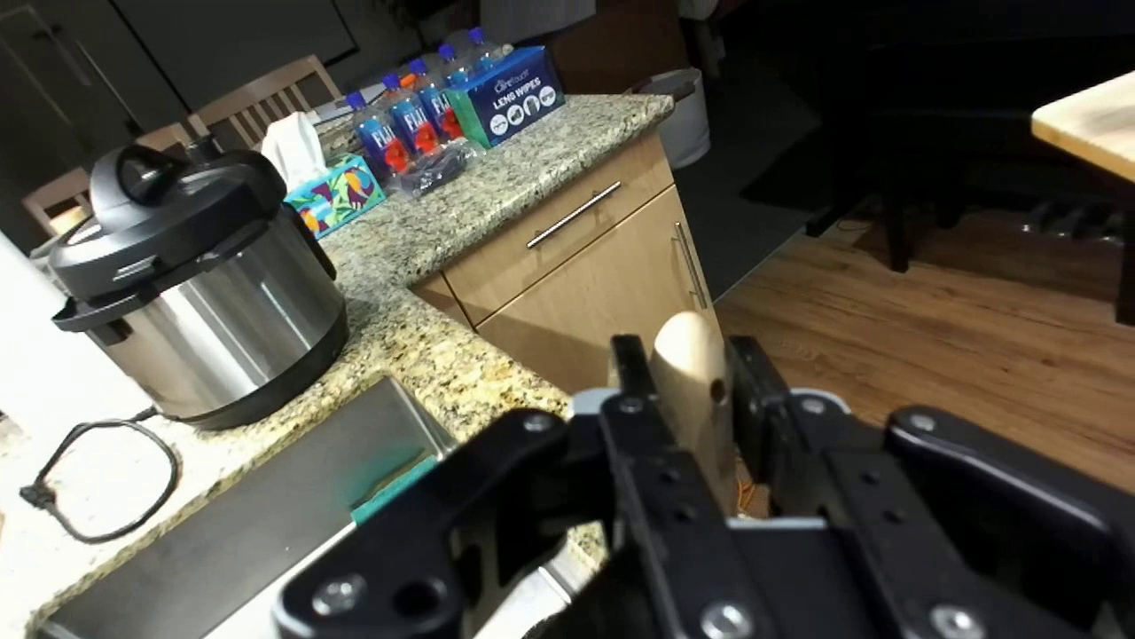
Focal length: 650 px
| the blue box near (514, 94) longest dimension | 8.0 in. |
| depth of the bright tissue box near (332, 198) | 45.8 in. |
